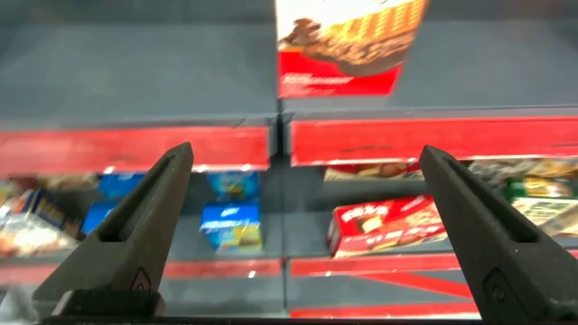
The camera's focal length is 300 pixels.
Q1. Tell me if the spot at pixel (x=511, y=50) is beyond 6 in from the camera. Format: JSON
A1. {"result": true}

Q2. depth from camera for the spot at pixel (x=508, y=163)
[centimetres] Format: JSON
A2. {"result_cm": 51.0}

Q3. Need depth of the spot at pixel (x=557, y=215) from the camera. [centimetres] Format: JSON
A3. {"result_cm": 51.2}

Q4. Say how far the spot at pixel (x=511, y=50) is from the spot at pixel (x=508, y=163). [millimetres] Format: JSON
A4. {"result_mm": 299}

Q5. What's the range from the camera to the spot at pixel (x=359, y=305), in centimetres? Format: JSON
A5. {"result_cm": 58.2}

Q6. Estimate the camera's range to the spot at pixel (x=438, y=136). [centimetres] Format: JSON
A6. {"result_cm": 25.0}

